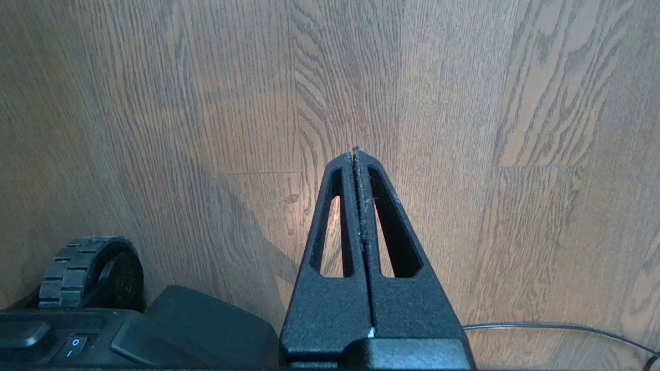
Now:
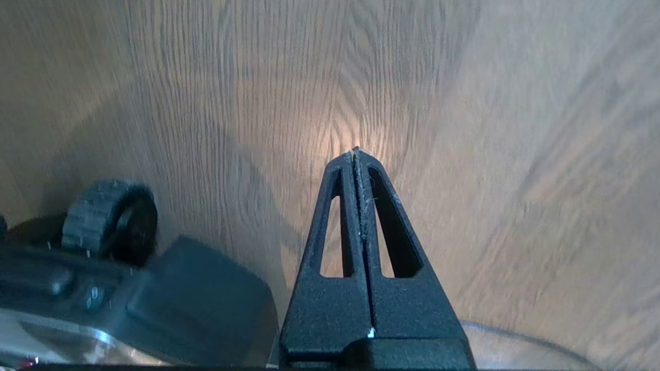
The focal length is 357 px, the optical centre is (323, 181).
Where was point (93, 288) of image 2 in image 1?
[74, 339]
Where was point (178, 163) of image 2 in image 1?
[157, 209]
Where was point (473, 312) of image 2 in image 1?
[491, 306]
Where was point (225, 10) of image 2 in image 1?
[180, 44]
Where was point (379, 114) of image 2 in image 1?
[341, 111]
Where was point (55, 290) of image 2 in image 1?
[29, 344]
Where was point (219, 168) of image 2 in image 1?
[199, 204]
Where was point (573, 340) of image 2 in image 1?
[604, 317]
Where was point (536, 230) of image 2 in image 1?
[523, 196]
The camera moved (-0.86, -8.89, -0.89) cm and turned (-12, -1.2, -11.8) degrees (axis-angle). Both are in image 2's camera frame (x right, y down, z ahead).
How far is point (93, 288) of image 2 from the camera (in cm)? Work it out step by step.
In image 1: (74, 339)
Lens distortion: small
Corrected for the turn = (74, 339) rotated by (12, 1.2, 11.8) degrees = (80, 206)
Parallax in y = 206 - 288 = -82 px
Pixels from centre = 206 - 181 = 25 px
Depth = (focal length * move down - pixels from centre * move ahead) / parallax = (357 * (-8.89) - 25 * (-0.89)) / (-82) = (-3173.73 - (-22.25)) / (-82) = -3151.48 / (-82) = 38.4 cm
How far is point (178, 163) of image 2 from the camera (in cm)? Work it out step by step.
In image 1: (157, 209)
Lens distortion: small
Corrected for the turn = (157, 209) rotated by (12, 1.2, 11.8) degrees = (169, 100)
Parallax in y = 100 - 163 = -63 px
Pixels from centre = 100 - 181 = -81 px
Depth = (focal length * move down - pixels from centre * move ahead) / parallax = (357 * (-8.89) - (-81) * (-0.89)) / (-63) = (-3173.73 - 72.09) / (-63) = -3245.82 / (-63) = 51.5 cm
